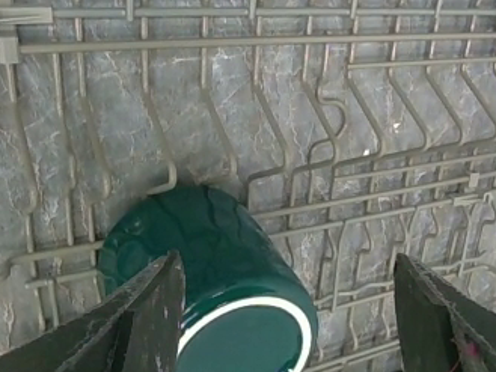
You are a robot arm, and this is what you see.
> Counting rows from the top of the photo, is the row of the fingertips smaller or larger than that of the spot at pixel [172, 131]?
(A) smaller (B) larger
B
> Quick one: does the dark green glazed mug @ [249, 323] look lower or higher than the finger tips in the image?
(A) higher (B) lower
B
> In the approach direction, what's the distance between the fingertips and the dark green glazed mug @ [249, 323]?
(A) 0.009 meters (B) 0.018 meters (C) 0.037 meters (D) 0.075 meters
C
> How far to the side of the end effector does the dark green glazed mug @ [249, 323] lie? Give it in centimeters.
1.7 centimeters left
